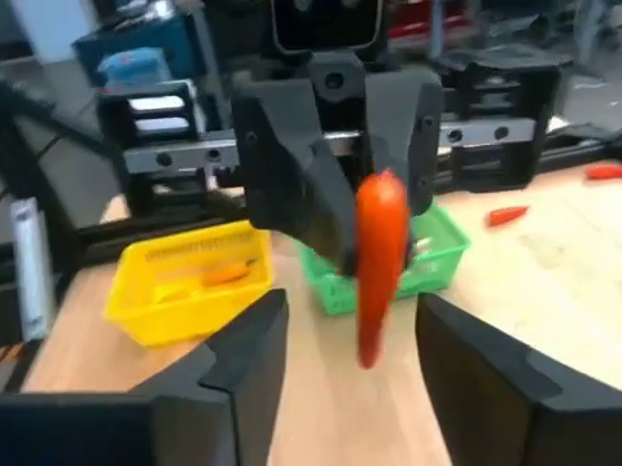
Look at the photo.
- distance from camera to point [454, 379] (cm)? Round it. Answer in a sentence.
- Point [454, 379] sits about 8 centimeters away.
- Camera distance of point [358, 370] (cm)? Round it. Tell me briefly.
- Looks like 35 centimeters.
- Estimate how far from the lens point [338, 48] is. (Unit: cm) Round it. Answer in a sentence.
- It's 18 centimeters away.
